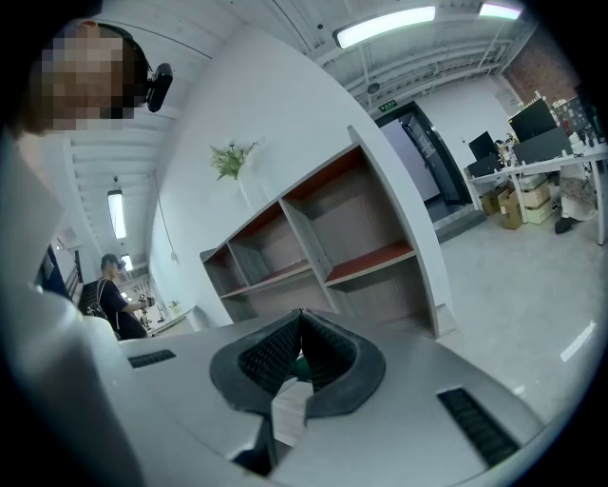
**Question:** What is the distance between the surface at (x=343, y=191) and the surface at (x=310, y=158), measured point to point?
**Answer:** 16.4 centimetres

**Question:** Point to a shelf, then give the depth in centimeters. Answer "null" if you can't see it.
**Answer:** (x=313, y=237), 45.0 centimetres

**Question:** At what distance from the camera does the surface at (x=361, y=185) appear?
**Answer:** 40.1 centimetres

